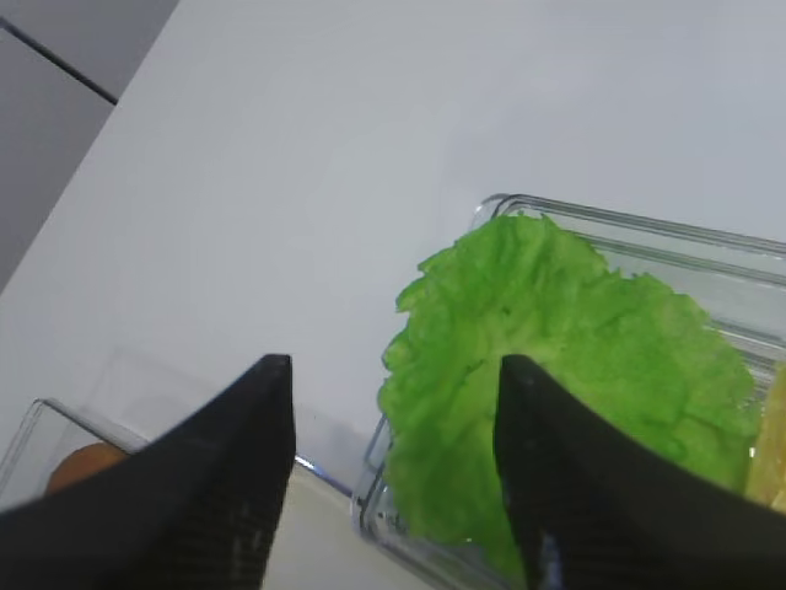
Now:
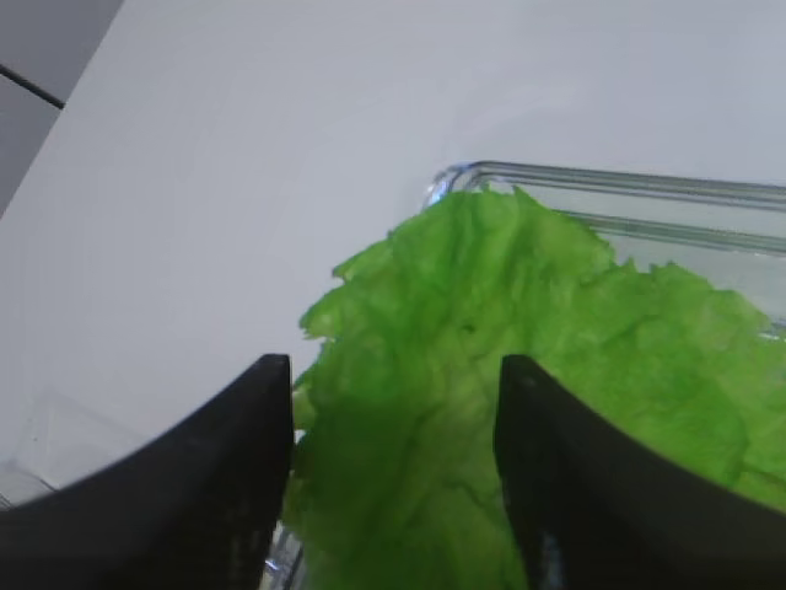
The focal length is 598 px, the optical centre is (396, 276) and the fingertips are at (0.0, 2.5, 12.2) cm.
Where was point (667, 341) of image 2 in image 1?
[639, 327]
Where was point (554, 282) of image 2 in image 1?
[564, 281]
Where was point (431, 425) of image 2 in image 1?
[476, 374]
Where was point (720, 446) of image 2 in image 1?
[670, 400]
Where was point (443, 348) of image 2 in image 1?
[489, 322]
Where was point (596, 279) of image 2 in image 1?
[593, 281]
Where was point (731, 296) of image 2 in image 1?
[685, 298]
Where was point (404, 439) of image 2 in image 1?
[460, 380]
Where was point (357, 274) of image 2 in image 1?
[432, 267]
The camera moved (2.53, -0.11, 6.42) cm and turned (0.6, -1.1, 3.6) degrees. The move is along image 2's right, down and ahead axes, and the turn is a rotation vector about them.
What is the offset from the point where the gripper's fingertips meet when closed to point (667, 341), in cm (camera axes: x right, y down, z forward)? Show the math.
Same point in image 1: (639, 327)
Lens distortion: small
With the camera's turn undone = (639, 327) rotated by (-0.6, 1.1, -3.6) degrees = (656, 318)
Disparity in y = 318 - 341 = -23 px
Pixels from centre = 318 - 276 = 42 px
Depth = (focal length * move down - pixels from centre * move ahead) / disparity = (598 * (-0.11) - 42 * 6.42) / (-23) = (-65.78 - 269.64) / (-23) = -335.42 / (-23) = 14.6 cm
Right of the camera = (x - centre x) * depth / focal length = (667 - 396) * 14.6 / 598 = 6.6 cm
Down from the camera = (y - centre y) * depth / focal length = (341 - 276) * 14.6 / 598 = 1.6 cm
Offset = (right, down, depth) - fingertips = (6.6, 1.6, 14.6) - (0.0, 2.5, 12.2) = (6.6, -0.9, 2.4) cm
Between the fingers? no
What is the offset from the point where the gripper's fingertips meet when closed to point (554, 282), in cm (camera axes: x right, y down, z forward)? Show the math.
Same point in image 1: (564, 281)
Lens distortion: small
With the camera's turn undone = (564, 281) rotated by (-0.6, 1.1, -3.6) degrees = (577, 276)
Disparity in x = 577 - 554 = 23 px
Pixels from centre = 577 - 396 = 181 px
Depth = (focal length * move right - pixels from centre * move ahead) / disparity = (598 * 2.53 - 181 * 6.42) / 23 = (1512.94 - 1162.02) / 23 = 350.92 / 23 = 15.3 cm
Right of the camera = (x - centre x) * depth / focal length = (554 - 396) * 15.3 / 598 = 4.0 cm
Down from the camera = (y - centre y) * depth / focal length = (282 - 276) * 15.3 / 598 = 0.2 cm
Offset = (right, down, depth) - fingertips = (4.0, 0.2, 15.3) - (0.0, 2.5, 12.2) = (4.0, -2.3, 3.1) cm
Between the fingers? no
